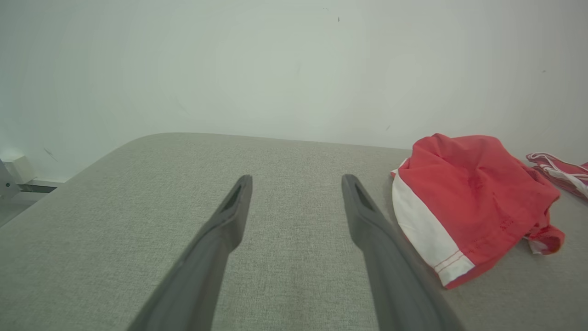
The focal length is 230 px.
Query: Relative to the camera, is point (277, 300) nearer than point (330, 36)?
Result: Yep
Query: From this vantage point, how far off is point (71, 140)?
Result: 63.6 cm
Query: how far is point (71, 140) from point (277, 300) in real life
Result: 82.4 cm
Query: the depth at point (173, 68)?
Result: 54.9 cm
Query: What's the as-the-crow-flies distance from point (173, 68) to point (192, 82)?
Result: 5.5 cm
